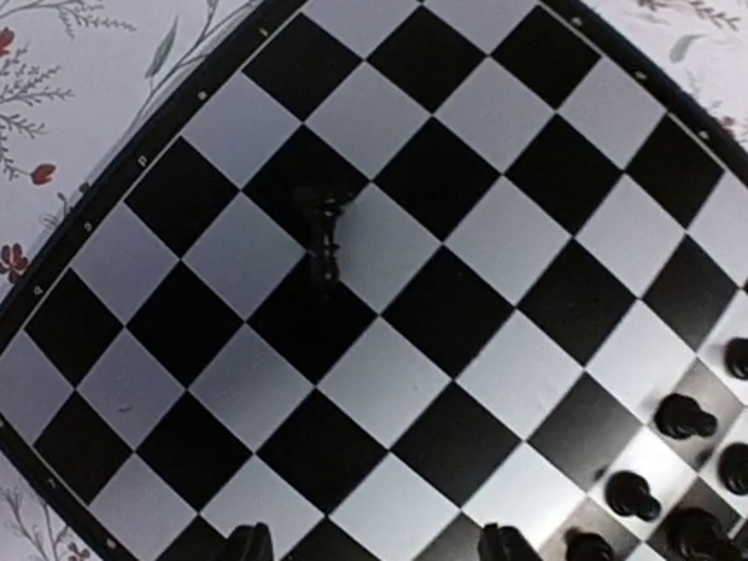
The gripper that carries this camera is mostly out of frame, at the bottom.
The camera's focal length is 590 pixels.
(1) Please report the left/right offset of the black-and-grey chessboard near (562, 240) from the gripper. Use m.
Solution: 0.063 right
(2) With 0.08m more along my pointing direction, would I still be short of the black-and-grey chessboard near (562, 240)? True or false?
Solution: true
